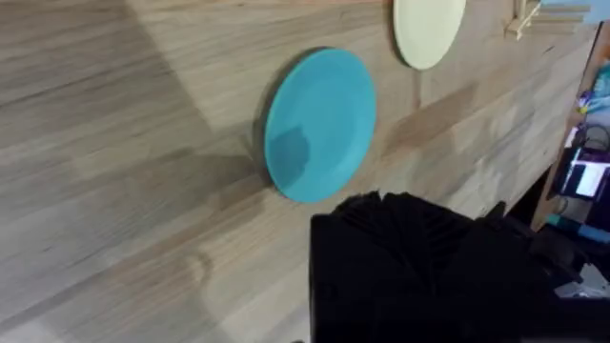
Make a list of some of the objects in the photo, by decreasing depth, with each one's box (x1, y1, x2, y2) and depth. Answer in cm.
1. wooden rack: [506, 0, 591, 40]; 44.2 cm
2. teal plate: [264, 49, 376, 202]; 25.6 cm

